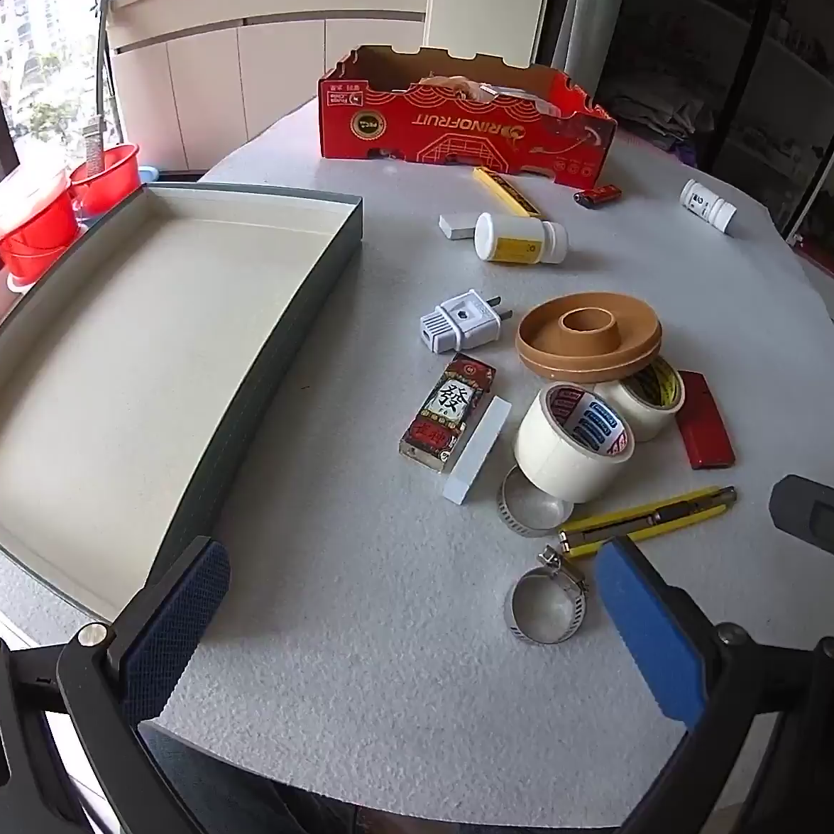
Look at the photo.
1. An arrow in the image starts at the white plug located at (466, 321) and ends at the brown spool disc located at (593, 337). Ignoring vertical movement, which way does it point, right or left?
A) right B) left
A
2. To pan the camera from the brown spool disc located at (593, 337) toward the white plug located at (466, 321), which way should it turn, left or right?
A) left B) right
A
